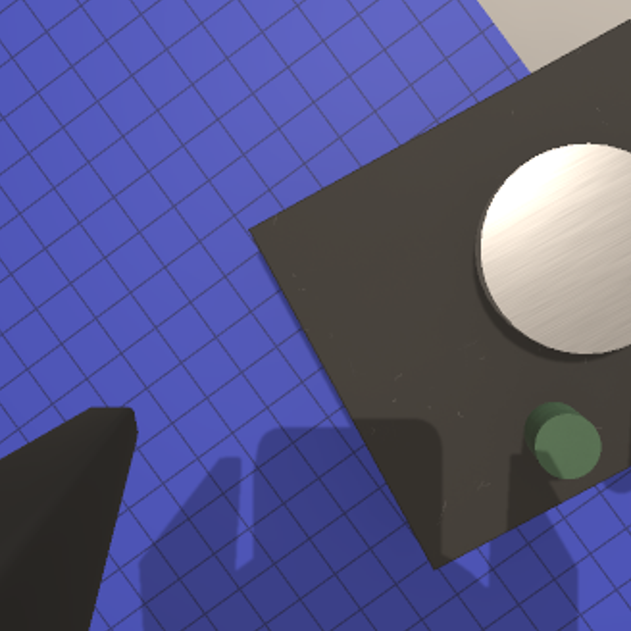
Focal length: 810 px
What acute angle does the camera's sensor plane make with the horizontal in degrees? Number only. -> 7
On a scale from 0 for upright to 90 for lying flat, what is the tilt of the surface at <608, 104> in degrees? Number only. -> 90
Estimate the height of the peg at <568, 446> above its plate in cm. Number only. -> 1.7
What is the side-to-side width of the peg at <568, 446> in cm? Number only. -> 1.5
